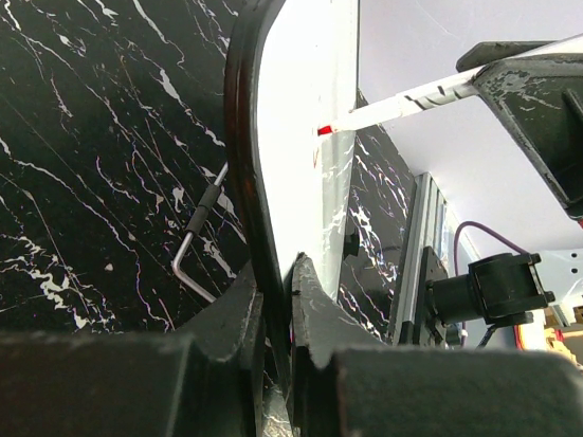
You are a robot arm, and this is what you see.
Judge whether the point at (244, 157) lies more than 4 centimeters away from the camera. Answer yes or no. Yes.
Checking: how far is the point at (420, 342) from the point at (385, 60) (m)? 0.465
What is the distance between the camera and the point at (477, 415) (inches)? 1.2
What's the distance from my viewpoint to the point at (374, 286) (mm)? 501
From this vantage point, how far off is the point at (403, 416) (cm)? 3.3
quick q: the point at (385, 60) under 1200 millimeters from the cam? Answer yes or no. Yes.
